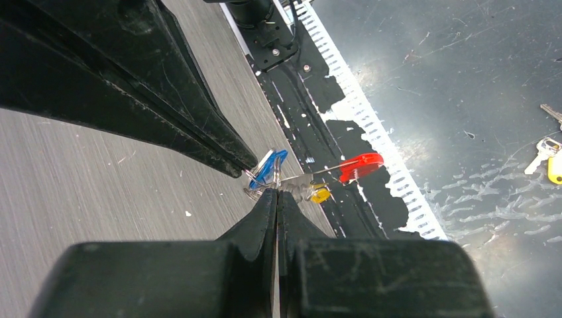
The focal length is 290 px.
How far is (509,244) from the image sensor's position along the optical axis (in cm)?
35.5

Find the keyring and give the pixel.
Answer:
[298,182]

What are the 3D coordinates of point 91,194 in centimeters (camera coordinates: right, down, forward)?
(-32.2, 5.7, 48.4)

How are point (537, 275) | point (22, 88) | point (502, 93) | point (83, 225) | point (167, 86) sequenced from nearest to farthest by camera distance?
point (22, 88) < point (167, 86) < point (537, 275) < point (502, 93) < point (83, 225)

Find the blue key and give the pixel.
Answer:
[268,169]

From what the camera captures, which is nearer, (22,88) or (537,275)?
(22,88)

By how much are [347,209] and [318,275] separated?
38.2 centimetres

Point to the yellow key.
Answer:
(320,195)

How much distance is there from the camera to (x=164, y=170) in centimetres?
46.2

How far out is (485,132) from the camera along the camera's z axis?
37.5 cm

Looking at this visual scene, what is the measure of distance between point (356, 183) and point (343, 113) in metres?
0.10

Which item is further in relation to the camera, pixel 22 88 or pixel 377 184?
pixel 377 184

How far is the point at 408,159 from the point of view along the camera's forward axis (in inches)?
15.37

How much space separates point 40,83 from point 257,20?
0.43 m

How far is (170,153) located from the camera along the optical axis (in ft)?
1.52

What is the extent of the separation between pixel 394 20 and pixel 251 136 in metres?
0.27

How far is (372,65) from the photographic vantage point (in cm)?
41.5

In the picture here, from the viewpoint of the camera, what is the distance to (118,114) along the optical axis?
0.264ft

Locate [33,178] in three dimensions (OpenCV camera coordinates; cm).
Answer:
(-44.6, 3.2, 51.1)

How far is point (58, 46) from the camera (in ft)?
0.20
